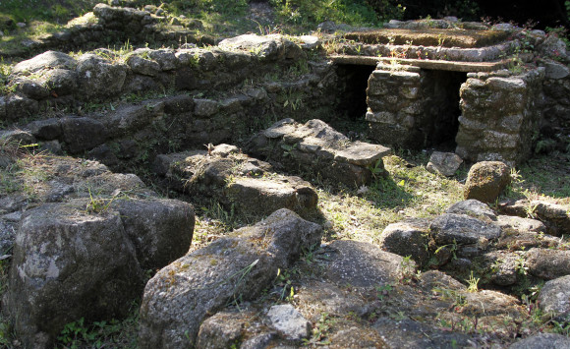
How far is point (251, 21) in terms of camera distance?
9.89 m

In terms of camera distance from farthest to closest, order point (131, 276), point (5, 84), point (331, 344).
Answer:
point (5, 84) → point (131, 276) → point (331, 344)

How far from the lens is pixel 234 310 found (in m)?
2.42

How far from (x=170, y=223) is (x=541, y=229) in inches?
104

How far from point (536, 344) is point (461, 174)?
146 inches

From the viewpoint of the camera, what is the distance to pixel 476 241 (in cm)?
356

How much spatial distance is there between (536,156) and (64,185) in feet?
16.9

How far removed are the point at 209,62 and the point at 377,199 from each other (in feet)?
7.86

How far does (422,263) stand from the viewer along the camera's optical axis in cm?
365

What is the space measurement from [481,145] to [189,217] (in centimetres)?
361

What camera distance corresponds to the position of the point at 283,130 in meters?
5.68

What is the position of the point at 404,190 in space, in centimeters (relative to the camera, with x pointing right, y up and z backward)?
(121, -16, -521)

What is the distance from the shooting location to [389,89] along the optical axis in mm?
6138

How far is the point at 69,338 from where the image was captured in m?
2.95

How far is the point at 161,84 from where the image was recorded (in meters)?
5.52

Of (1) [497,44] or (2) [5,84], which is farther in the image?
(1) [497,44]

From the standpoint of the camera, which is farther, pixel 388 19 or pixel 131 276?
pixel 388 19

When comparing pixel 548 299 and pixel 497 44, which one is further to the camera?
pixel 497 44

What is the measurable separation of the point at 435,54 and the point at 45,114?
4.26 meters

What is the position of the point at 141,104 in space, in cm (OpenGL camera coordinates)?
(-144, 69, -522)

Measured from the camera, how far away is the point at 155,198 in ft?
11.9

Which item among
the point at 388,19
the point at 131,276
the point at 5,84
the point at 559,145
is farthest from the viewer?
the point at 388,19

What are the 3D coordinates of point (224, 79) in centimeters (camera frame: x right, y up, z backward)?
(-69, 109, -600)
